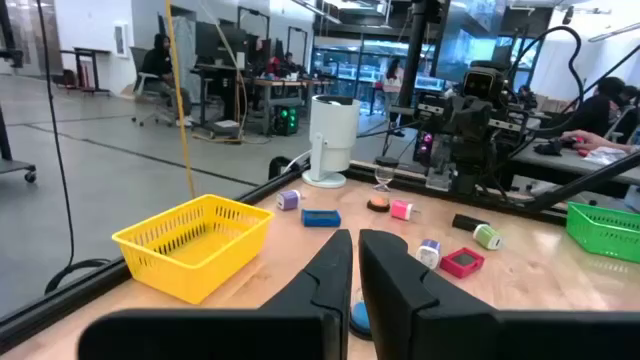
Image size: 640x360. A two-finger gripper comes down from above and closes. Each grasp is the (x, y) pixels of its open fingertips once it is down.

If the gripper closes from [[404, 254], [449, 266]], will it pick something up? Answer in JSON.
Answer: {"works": true}

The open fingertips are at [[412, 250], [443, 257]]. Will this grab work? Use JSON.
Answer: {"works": true}

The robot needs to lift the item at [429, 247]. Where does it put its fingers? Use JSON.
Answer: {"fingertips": [[409, 253], [445, 263]]}

